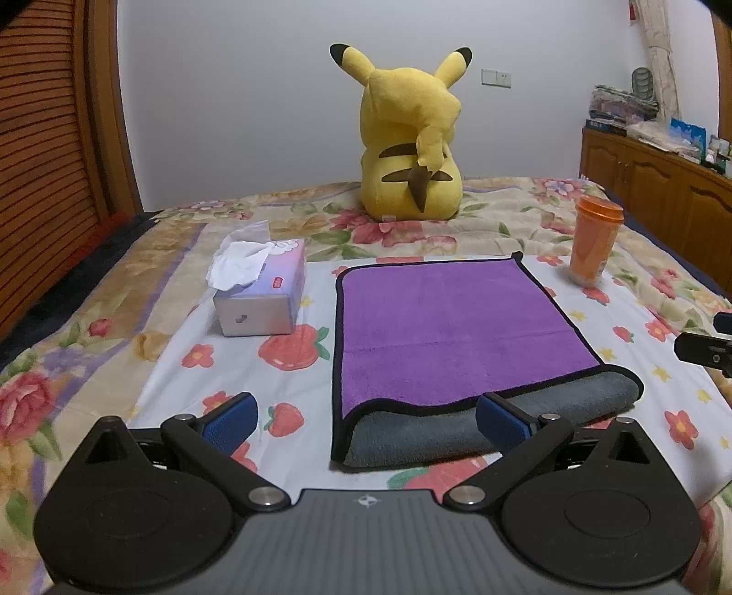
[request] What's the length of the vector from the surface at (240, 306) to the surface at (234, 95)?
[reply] Estimated: 1.53 m.
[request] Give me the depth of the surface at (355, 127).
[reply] The depth is 1.49 m.
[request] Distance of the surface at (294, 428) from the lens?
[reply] It's roughly 0.28 m from the lens.
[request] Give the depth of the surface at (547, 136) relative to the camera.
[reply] Roughly 1.54 m from the viewpoint.
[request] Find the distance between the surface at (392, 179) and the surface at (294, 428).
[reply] Around 0.57 m.
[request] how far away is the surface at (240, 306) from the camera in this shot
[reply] About 0.37 m.
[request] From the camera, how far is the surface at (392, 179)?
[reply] Its depth is about 0.68 m.
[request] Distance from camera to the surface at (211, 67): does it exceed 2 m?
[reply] No
